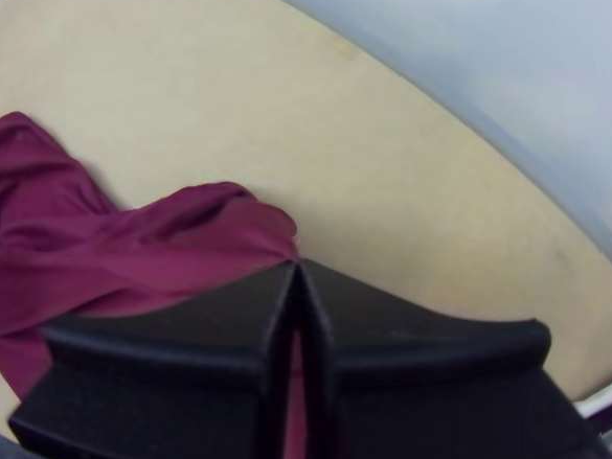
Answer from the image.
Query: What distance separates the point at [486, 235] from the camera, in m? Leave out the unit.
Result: 0.291
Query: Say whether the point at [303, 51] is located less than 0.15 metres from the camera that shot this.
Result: no
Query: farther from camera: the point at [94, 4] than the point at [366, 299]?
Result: yes
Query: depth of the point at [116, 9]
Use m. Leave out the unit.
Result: 0.345
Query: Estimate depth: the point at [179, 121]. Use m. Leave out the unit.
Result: 0.313
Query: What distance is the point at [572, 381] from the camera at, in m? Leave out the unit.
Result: 0.262
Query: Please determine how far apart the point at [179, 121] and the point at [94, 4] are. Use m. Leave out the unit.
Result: 0.255
